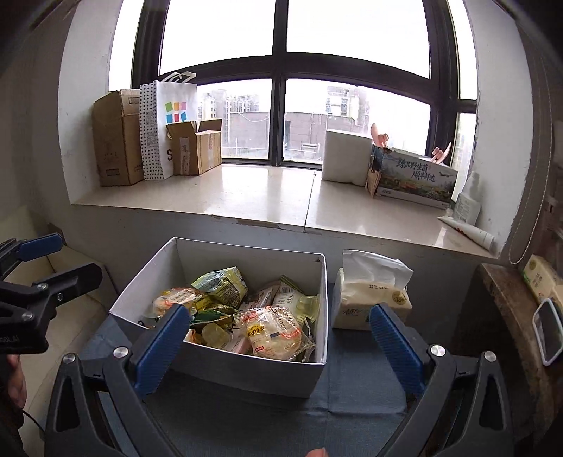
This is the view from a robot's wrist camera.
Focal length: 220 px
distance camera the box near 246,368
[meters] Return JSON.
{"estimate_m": 0.218}
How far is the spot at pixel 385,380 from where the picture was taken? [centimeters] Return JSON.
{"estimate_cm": 26.9}
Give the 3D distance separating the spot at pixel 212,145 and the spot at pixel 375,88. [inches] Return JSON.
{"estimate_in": 28.7}
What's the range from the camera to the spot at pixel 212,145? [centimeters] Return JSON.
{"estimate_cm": 80.3}
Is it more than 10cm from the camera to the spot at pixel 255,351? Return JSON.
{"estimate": true}
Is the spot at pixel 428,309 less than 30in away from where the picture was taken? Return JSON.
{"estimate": true}
